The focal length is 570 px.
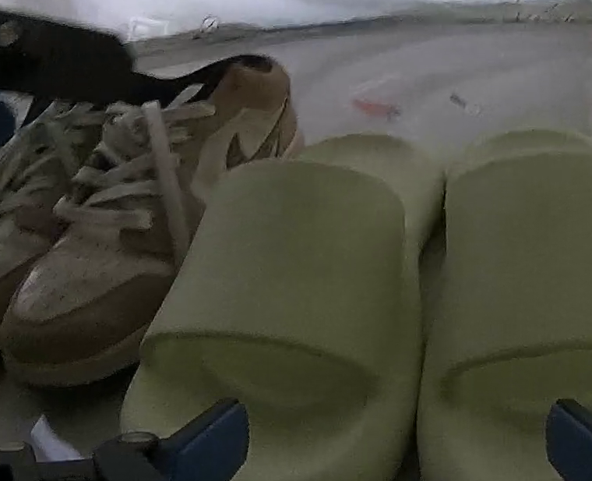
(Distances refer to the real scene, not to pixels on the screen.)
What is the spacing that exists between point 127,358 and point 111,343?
0.01 m

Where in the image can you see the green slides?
[555,263]

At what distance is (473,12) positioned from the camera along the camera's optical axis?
2.293ft

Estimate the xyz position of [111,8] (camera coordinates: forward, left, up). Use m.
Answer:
(0.892, 0.322, 0.387)

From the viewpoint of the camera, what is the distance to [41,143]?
33.0cm

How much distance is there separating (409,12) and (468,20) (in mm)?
82

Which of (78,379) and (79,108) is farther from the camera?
(79,108)

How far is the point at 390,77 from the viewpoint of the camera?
565mm

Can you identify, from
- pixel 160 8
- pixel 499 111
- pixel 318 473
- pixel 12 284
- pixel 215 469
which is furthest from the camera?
pixel 160 8

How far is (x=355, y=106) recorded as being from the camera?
522 millimetres

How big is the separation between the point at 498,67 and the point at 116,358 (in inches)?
18.30

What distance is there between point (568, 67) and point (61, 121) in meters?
0.46

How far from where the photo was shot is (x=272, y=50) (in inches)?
29.62

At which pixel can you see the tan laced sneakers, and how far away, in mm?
(111, 234), 266 mm

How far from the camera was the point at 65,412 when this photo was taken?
0.886 feet

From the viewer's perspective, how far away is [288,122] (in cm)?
35.3

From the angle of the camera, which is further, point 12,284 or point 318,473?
point 12,284

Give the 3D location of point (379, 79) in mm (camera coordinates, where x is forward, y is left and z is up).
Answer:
(572, -82, 165)

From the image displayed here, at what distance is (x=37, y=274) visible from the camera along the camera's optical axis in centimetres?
26.0
